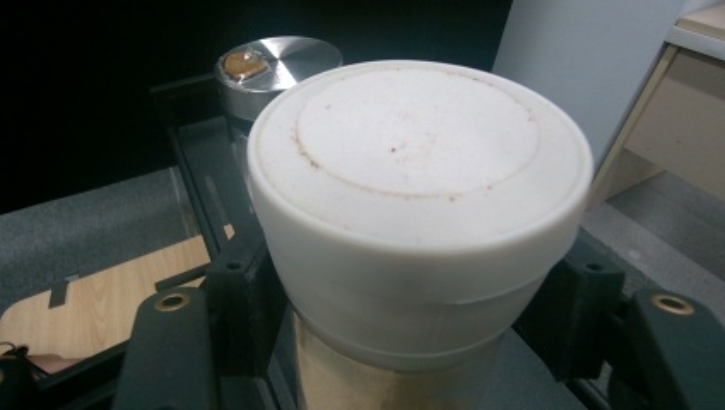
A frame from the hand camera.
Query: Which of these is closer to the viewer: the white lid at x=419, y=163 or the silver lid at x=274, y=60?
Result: white lid
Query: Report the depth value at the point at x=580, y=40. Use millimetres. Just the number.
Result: 1198
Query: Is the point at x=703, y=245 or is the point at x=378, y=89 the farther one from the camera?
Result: point at x=703, y=245
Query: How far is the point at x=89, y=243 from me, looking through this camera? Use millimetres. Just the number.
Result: 1408
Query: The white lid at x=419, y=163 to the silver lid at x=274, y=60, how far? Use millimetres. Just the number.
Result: 140
